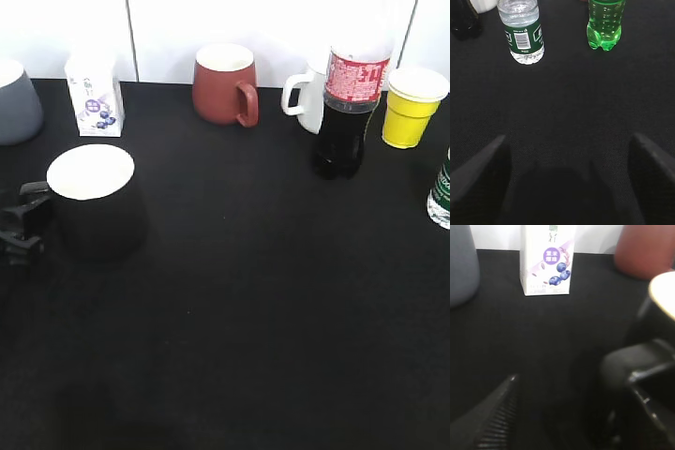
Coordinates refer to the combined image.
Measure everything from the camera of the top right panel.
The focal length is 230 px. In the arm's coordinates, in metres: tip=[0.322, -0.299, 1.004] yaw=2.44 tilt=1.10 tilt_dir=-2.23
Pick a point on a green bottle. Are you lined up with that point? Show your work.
Green bottle: pixel (605, 24)
Spot straight below the gripper: (582, 219)
Error right in the image ≈ 0.053 m
Error up in the image ≈ 0.270 m
Image right, in the arm's axes = (cos(yaw), sin(yaw)) = (cos(2.44), sin(2.44)) = (-0.764, 0.645)
Image up, in the arm's axes = (-sin(yaw), cos(yaw)) = (-0.645, -0.764)
Move = error right × image right + error up × image up = 0.053 × (-0.764, 0.645) + 0.270 × (-0.645, -0.764) = (-0.215, -0.172) m
Goal = tip + move = (0.322, -0.299) + (-0.215, -0.172) = (0.107, -0.471) m
Distance to move = √((-0.215)² + (-0.172)²) = 0.275 m
Lined up (within 0.02 m)? 0.275 ≥ 0.02, so no
